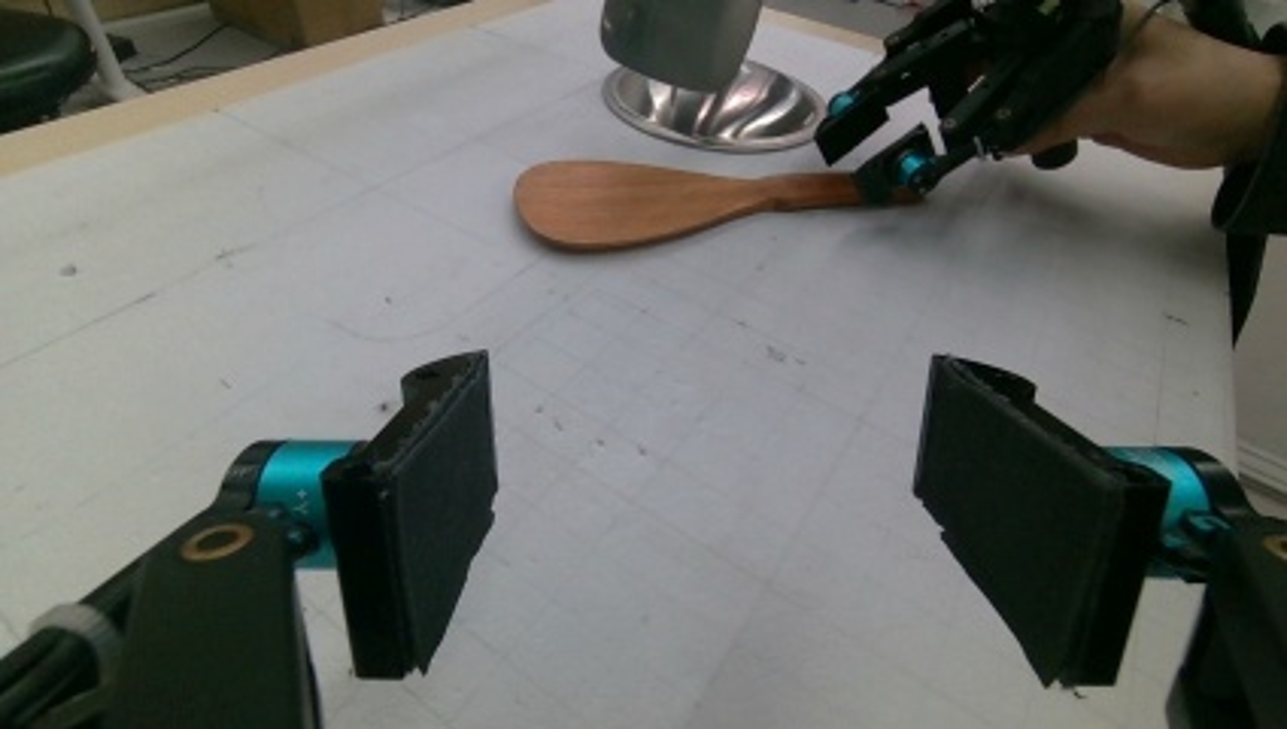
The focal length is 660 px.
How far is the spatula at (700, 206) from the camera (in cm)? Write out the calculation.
Actual span ≈ 15.8 cm
Endpoints: (514, 206), (824, 206)
Span in pixels = 824 - 514 = 310 px
Depth = focal length * actual span / span in pixels = 660 * 15.8 / 310 = 33.6 cm
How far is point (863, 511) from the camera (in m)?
0.212
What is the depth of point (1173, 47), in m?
0.300
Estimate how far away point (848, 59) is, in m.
0.522
